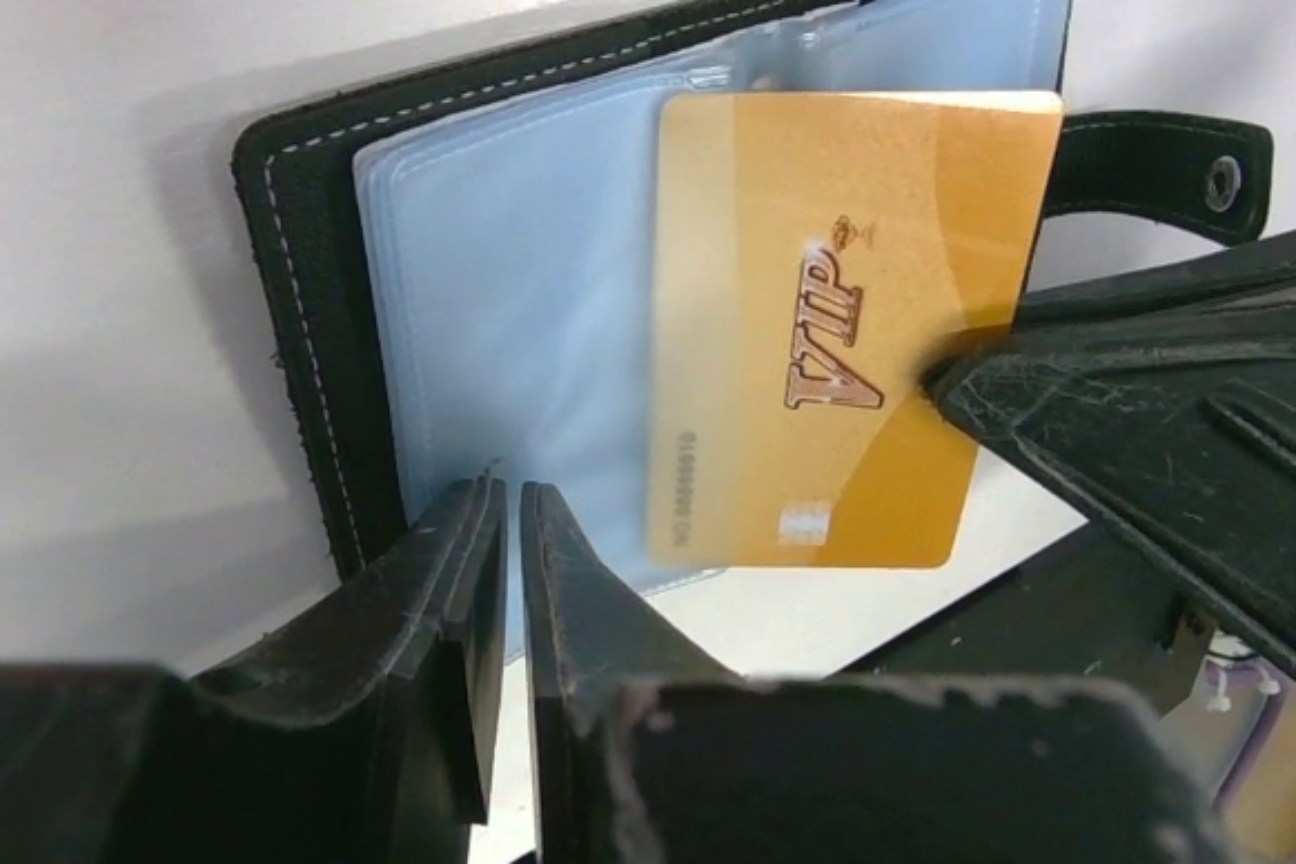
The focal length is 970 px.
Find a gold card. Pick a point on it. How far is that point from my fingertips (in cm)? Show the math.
Where the fingertips would meet: at (507, 497), depth ≈ 14.9 cm
Gold card: at (849, 201), depth ≈ 13.8 cm
Forward = object depth - fingertip depth = 13.8 - 14.9 = -1.1 cm
Right of the fingertips ≈ 4.9 cm
Down from the fingertips ≈ -4.3 cm
Total distance = √(forward² + right² + down²) = √((-1.1)² + 4.9² + (-4.3)²) = 6.6 cm
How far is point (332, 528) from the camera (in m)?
0.143
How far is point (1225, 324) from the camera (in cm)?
13.4
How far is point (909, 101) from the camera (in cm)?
13.2
